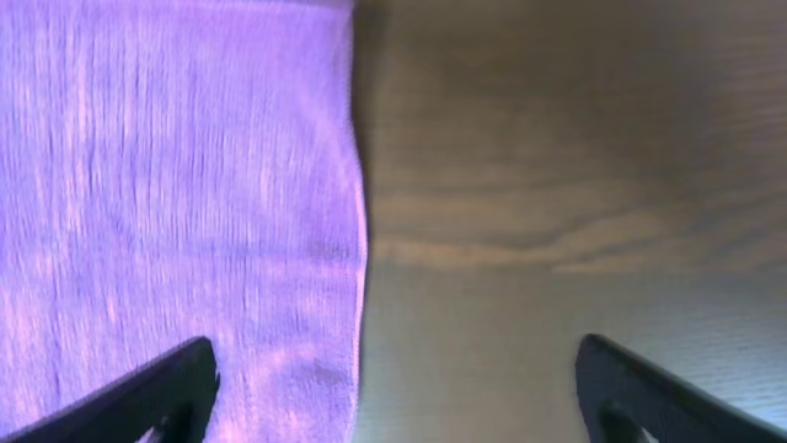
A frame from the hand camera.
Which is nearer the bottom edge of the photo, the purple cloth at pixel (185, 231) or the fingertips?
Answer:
The fingertips
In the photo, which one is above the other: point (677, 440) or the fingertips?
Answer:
The fingertips
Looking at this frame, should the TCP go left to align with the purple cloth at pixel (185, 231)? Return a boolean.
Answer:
True
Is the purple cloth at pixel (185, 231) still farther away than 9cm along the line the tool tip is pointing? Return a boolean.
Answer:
True
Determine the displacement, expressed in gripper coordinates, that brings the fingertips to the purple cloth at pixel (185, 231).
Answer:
Left by 11.7cm / down by 2.9cm / forward by 13.0cm
